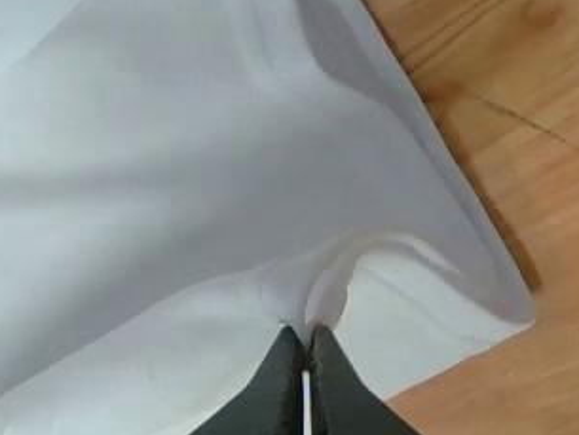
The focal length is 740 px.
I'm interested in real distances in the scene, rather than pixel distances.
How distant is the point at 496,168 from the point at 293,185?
0.06m

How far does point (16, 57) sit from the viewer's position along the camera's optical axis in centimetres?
21.4

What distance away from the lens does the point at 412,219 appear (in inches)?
7.72

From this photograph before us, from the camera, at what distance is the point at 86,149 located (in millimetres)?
220

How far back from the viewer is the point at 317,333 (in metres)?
0.14

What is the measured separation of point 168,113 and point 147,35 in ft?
0.07

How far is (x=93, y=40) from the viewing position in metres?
0.20

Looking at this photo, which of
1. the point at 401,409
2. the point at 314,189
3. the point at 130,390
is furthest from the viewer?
the point at 130,390

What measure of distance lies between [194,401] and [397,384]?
0.237 ft

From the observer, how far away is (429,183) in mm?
191

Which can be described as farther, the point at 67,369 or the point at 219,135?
the point at 67,369

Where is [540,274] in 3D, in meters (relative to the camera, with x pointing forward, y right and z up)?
(0.195, 0.068, -0.015)

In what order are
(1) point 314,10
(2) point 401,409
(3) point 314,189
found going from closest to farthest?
(1) point 314,10 → (3) point 314,189 → (2) point 401,409

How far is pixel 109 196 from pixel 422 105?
0.327ft

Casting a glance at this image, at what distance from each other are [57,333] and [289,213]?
0.341ft

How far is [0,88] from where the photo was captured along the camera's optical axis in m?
0.22

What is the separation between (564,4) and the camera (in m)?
0.17

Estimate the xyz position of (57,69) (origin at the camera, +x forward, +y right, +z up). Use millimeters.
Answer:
(211, -65, 42)

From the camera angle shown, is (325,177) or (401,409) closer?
(325,177)

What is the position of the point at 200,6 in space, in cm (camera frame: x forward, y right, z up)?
(19.1, -2.3, 5.4)

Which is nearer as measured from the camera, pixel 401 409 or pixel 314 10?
pixel 314 10

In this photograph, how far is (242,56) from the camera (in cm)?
19.2

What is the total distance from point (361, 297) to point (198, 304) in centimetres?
5.6
